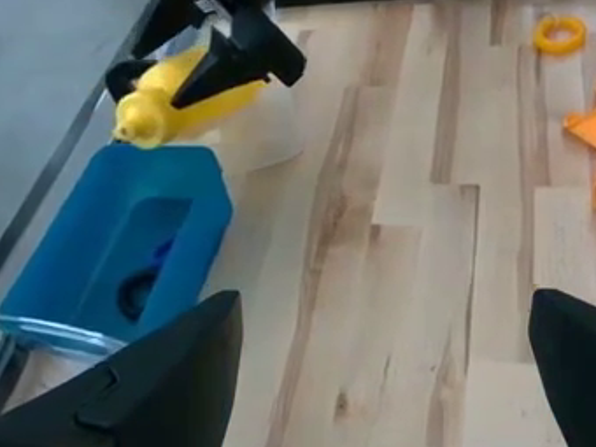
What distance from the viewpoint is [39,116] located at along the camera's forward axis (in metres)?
2.299

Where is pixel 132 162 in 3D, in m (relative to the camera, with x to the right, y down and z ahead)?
(-0.153, -0.057, 0.538)

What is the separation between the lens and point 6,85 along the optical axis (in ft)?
8.188

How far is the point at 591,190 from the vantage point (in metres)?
0.440

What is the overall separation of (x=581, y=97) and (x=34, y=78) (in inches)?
96.85

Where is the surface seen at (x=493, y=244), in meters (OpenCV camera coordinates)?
(0.154, 0.017, 0.438)

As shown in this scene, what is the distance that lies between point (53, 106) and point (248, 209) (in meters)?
2.058

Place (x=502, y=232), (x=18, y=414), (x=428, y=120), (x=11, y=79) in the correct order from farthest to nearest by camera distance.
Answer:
1. (x=11, y=79)
2. (x=428, y=120)
3. (x=502, y=232)
4. (x=18, y=414)

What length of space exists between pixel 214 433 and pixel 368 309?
35.1 centimetres

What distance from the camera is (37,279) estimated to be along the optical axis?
1.561 ft

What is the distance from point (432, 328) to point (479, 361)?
41 mm

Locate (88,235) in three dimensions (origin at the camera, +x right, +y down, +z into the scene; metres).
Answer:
(-0.188, 0.011, 0.527)

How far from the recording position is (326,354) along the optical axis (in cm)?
42.4

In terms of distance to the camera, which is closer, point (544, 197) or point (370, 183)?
point (544, 197)

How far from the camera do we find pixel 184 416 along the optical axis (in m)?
0.079

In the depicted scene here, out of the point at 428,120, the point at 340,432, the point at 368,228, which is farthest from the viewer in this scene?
the point at 428,120

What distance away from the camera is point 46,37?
2.645 metres

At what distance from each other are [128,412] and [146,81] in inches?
18.28

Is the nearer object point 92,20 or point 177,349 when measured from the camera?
point 177,349

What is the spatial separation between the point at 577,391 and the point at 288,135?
49.6 cm

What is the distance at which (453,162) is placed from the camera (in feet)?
1.627

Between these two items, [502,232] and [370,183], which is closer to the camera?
[502,232]

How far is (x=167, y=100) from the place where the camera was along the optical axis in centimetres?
48.4
